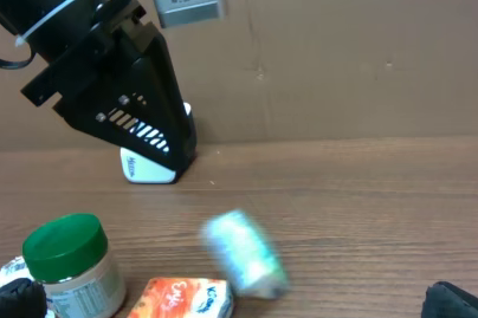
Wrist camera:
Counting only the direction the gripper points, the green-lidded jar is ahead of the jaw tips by 17 centimetres.
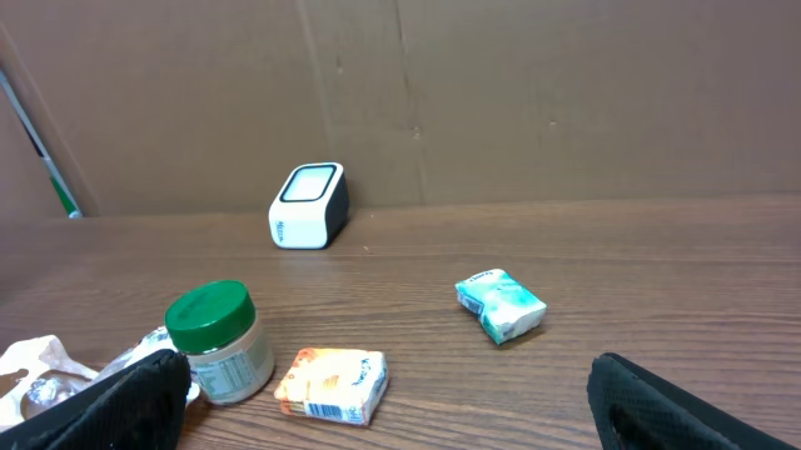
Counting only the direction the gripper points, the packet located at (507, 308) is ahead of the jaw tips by 21 centimetres.
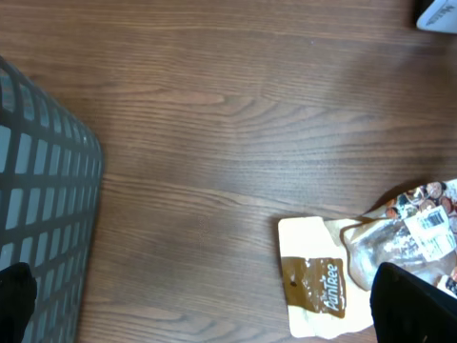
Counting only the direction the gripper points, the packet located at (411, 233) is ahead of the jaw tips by 20 centimetres.
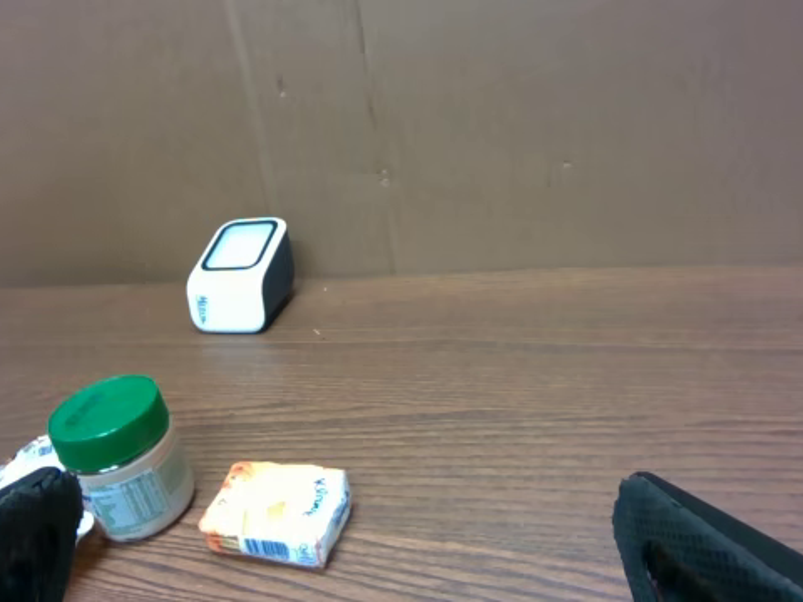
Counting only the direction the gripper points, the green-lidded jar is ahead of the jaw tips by 17 centimetres.
